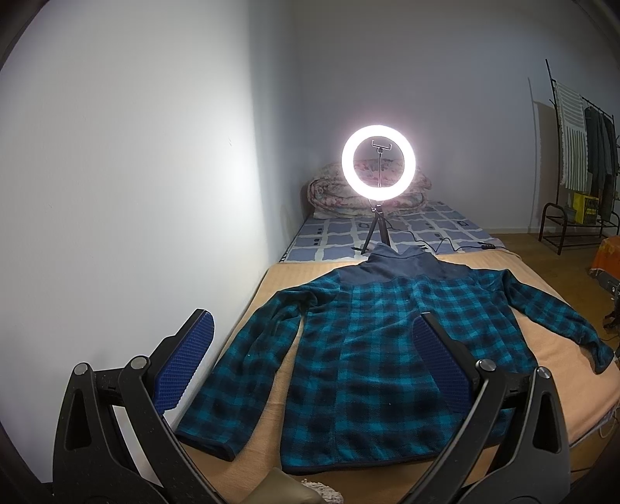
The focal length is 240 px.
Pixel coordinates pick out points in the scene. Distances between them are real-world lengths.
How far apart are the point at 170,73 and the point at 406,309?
2.464 feet

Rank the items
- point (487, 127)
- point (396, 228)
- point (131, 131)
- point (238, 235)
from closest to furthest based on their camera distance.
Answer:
point (131, 131) → point (238, 235) → point (396, 228) → point (487, 127)

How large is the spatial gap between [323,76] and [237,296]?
1.737 metres

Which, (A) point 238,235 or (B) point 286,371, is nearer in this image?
(B) point 286,371

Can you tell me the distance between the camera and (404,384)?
1.138 ft

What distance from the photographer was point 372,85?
4.938 ft

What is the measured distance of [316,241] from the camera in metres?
1.083

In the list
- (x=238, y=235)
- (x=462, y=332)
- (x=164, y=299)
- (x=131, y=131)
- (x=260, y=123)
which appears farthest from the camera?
(x=260, y=123)

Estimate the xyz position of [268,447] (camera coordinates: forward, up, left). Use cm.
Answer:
(27.0, -31.3, 6.6)

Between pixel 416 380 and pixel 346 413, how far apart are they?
13.7 cm

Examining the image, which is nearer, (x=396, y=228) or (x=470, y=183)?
(x=396, y=228)

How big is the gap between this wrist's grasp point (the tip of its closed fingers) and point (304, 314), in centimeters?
46.6

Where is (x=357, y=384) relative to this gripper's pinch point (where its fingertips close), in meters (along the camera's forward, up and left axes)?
(0.231, -0.205, -0.082)

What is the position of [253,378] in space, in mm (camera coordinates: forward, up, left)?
(400, -252, 109)

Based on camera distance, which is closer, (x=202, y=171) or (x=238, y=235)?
(x=202, y=171)

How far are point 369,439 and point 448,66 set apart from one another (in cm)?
230.2

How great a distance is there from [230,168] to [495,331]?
30.18 inches

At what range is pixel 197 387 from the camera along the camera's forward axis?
14.99 inches

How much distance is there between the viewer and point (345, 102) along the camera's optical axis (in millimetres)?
1582

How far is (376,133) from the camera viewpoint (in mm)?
771

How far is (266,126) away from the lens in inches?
33.66

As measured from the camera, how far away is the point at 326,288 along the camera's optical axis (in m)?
0.644

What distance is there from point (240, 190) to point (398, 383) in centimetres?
60.8

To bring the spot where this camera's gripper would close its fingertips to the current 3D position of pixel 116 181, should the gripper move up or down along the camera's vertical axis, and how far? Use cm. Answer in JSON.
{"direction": "up", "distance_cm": 12.4}

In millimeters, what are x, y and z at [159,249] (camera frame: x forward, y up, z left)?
(340, -6, 249)

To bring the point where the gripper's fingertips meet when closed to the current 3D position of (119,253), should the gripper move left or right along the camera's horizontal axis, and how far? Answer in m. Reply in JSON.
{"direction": "left", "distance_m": 0.264}

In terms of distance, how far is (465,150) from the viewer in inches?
62.30
